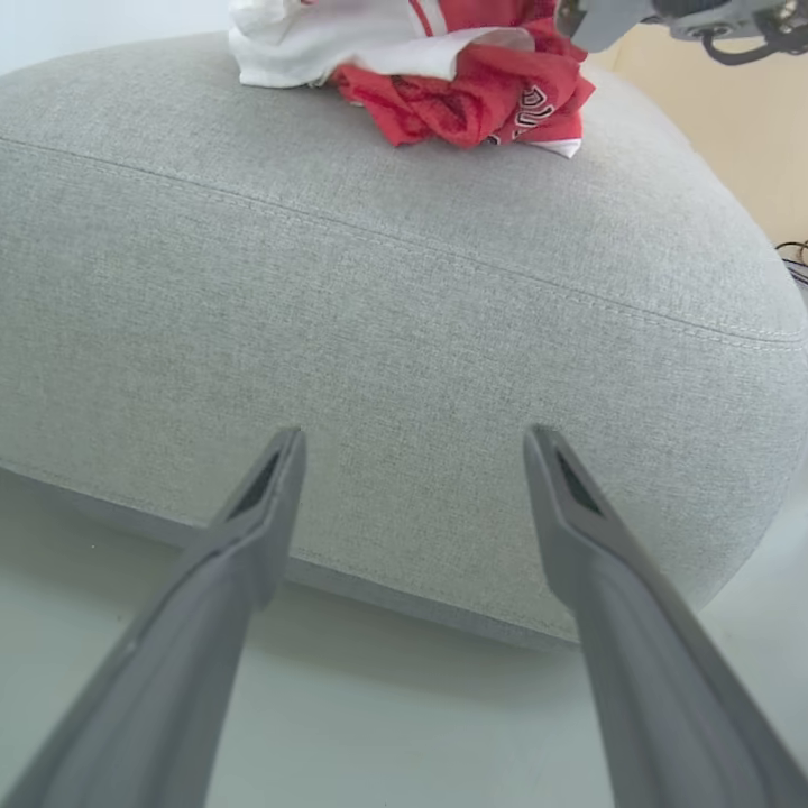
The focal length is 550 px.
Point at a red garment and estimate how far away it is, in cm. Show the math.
Position in the image: (515, 97)
Edges: (380, 129), (586, 79)
Size in pixels = sqrt((586 - 380)^2 + (129 - 79)^2) = 212 px
Actual size: about 11.1 cm
Distance from the camera = focal length * actual size / size in pixels = 550 * 11.1 / 212 = 28.8 cm
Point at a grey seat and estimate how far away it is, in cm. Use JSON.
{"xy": [207, 273], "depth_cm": 26.3}
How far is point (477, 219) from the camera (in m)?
0.27
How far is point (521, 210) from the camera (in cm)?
27.6
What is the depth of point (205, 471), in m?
0.31
